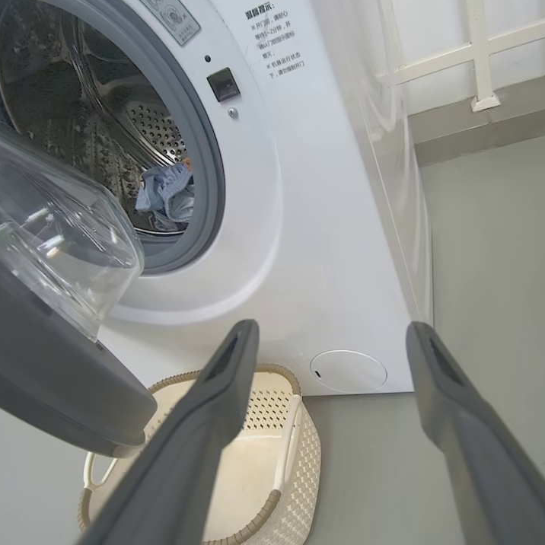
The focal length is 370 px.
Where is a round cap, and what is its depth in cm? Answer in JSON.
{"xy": [347, 370], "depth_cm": 48.2}
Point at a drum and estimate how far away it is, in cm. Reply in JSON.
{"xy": [155, 125], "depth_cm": 62.6}
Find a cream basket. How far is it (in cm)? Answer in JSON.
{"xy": [260, 454], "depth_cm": 54.5}
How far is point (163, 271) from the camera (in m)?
0.459
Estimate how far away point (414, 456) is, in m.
0.443
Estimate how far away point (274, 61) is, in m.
0.262
